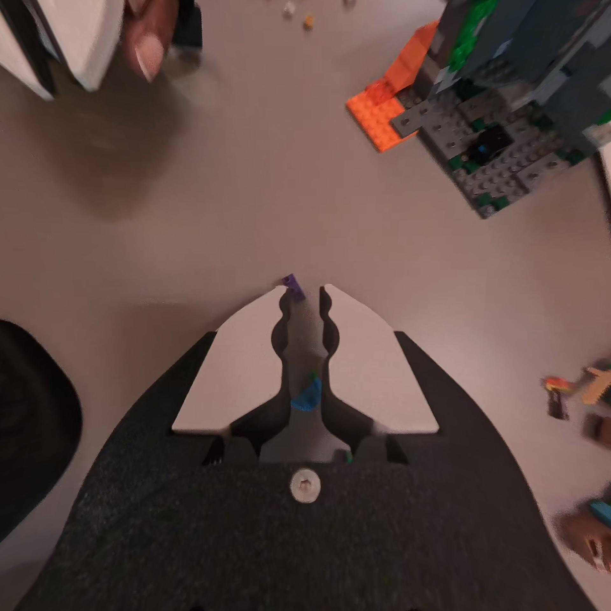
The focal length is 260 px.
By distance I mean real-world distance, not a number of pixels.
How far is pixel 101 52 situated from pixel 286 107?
0.476ft

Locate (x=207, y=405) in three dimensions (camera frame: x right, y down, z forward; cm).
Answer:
(-2.6, 2.7, 6.9)

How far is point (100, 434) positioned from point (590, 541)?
283mm

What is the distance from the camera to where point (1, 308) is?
0.175 meters

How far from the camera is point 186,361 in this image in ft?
0.269

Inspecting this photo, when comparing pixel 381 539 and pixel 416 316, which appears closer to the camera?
pixel 381 539

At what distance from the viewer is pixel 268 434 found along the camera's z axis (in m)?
0.075

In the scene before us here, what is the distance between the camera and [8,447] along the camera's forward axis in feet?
0.471

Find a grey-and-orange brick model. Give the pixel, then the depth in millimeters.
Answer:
(479, 158), 176 millimeters

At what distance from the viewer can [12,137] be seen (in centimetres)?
19.6

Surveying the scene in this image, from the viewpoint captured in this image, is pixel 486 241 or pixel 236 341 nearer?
pixel 236 341

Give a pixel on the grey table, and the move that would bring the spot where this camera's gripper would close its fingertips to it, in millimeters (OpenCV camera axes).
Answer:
[231,198], offset (-53, -69, 41)

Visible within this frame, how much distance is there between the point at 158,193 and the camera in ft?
0.611

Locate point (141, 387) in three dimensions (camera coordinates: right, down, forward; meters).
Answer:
(-0.106, 0.053, 0.165)

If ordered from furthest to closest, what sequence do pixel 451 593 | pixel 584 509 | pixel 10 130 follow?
1. pixel 10 130
2. pixel 584 509
3. pixel 451 593

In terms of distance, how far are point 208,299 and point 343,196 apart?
11.9cm

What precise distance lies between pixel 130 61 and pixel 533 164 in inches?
9.43

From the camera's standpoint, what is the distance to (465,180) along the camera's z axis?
177 millimetres

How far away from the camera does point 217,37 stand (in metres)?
0.206
